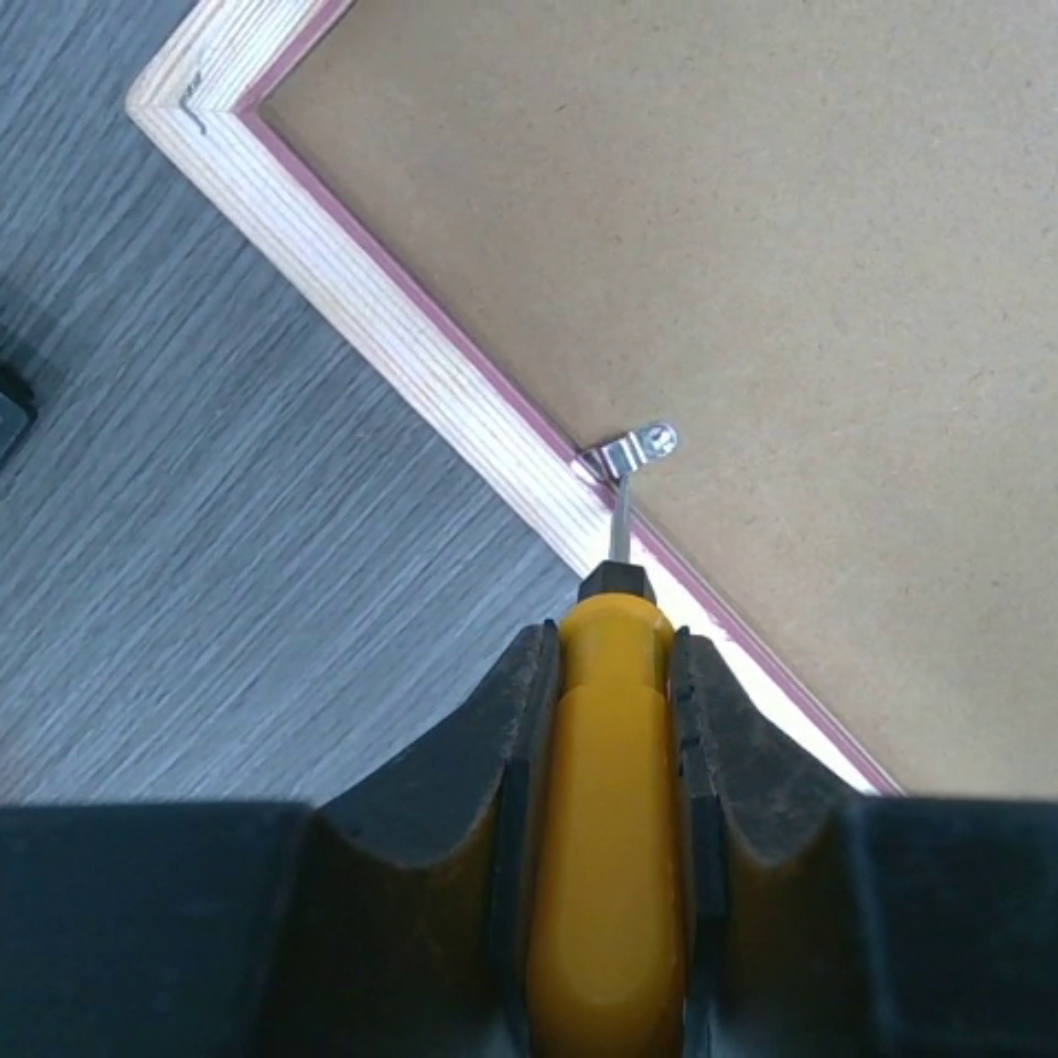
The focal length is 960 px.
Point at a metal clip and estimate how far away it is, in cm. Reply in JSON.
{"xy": [642, 446], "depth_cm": 20.6}
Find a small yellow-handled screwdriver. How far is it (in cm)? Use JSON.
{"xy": [609, 880], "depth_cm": 8.7}
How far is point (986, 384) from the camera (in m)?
0.20
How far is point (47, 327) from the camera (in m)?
0.21
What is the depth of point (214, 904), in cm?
3.2
